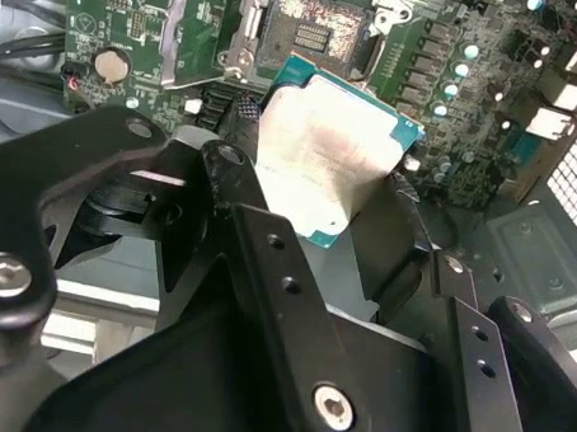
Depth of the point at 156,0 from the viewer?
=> 28.2 centimetres
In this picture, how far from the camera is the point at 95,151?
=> 9.0 centimetres
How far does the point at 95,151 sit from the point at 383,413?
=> 6.5 centimetres
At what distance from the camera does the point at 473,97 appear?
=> 31.8 centimetres
